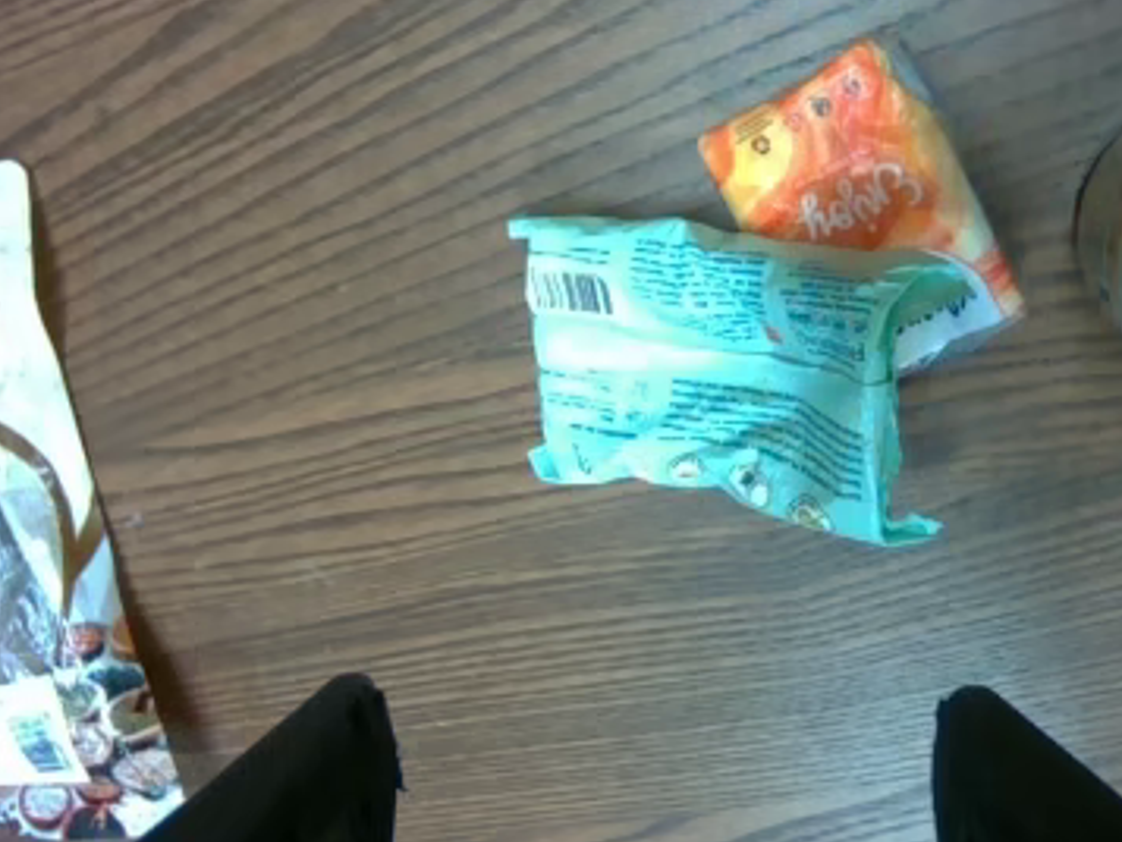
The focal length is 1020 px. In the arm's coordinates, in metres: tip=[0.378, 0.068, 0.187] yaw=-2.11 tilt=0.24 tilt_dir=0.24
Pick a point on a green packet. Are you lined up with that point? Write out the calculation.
Green packet: at (708, 331)
Going straight down, the gripper lands at: (800, 347)
Offset right in the picture ≈ -0.024 m
Offset up in the picture ≈ 0.001 m
Picture right, in the arm's axes = (cos(yaw), sin(yaw)) = (cos(-2.11), sin(-2.11)) = (-0.513, -0.858)
Picture up, in the arm's axes = (-sin(yaw), cos(yaw)) = (0.858, -0.513)
Move = offset right × picture right + offset up × picture up = -0.024 × (-0.513, -0.858) + 0.001 × (0.858, -0.513) = (0.013, 0.020) m
Goal = tip + move = (0.378, 0.068) + (0.013, 0.020) = (0.391, 0.088) m
Length of the move = √(0.013² + 0.020²) = 0.024 m
Lined up (within 0.02 m)? 0.024 ≥ 0.02, so no
